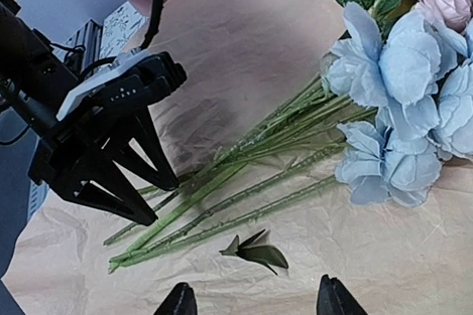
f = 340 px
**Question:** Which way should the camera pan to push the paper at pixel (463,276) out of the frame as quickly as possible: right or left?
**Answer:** Left

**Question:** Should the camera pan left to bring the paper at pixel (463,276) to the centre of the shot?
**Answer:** No

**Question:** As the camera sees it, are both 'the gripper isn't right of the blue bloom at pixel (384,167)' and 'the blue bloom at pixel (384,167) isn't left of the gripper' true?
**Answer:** Yes

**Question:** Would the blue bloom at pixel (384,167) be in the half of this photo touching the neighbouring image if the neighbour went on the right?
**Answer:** Yes

